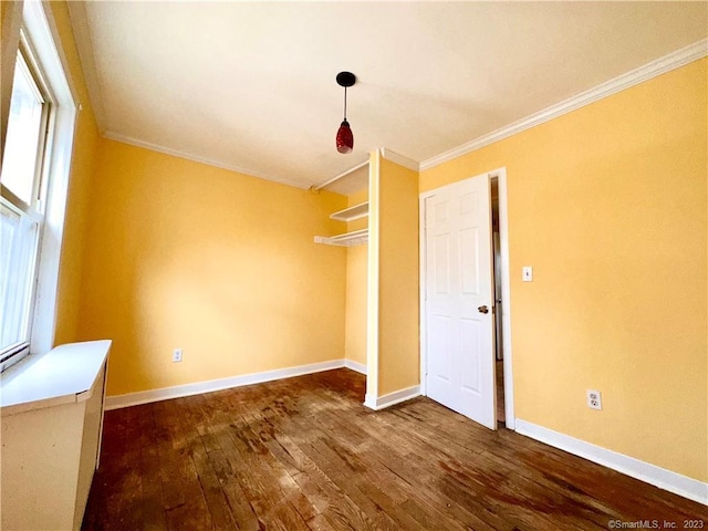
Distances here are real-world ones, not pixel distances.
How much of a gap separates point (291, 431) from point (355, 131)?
8.08 feet

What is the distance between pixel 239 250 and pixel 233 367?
50.1 inches

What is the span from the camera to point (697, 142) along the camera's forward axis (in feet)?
5.10

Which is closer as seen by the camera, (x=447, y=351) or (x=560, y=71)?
(x=560, y=71)

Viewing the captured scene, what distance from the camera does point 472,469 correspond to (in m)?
1.70

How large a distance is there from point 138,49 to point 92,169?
1210 mm

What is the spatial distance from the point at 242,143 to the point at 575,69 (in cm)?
258

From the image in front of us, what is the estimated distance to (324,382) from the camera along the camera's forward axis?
10.6ft

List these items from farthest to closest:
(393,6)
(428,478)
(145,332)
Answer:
1. (145,332)
2. (428,478)
3. (393,6)

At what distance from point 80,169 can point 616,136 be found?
356 cm

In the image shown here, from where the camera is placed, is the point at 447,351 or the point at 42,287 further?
the point at 447,351

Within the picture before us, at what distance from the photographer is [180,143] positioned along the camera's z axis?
268 cm

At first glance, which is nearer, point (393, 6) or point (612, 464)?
point (393, 6)

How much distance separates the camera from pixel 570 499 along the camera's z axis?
1458 mm

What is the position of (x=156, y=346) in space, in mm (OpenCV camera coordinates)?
(-1844, 759, 2639)

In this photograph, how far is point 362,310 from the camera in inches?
147

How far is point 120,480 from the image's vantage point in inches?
61.0

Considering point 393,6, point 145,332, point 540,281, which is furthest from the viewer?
point 145,332

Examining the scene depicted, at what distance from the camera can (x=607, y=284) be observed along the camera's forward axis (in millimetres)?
1802

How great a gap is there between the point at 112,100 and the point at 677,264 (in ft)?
12.5

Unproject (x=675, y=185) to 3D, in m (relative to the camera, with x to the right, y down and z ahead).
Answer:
(1.83, -0.46, 1.61)

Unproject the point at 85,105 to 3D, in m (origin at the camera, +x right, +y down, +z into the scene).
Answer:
(-1.81, -1.08, 1.91)

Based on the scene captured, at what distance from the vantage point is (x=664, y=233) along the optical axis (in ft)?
5.33
